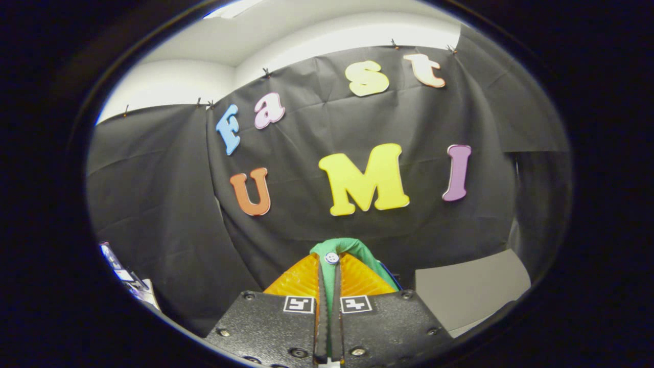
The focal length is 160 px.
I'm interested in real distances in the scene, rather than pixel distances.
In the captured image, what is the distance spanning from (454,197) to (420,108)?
0.483 metres

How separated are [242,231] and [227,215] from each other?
194 mm

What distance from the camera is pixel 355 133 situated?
0.672m

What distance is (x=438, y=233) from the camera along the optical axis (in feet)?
2.083

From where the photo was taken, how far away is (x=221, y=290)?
2.427ft

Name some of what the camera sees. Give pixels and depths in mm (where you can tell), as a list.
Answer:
- pale button [332, 257]: 124 mm
- green garment [352, 250]

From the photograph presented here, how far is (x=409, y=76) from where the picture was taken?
543mm

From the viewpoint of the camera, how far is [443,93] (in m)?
0.509

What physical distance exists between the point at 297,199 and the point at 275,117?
507mm

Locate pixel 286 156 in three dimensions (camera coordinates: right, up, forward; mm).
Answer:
(-224, 168, 791)

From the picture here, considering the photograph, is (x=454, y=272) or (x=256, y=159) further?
(x=256, y=159)

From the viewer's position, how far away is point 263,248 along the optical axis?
928 millimetres

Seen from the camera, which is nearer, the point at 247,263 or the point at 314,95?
the point at 314,95

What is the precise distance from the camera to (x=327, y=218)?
78.0 cm

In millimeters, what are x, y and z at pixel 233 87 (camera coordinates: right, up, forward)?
(-859, 989, 980)

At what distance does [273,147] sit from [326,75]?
1.725ft

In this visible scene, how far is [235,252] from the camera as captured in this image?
987 millimetres

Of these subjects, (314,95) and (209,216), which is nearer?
(314,95)
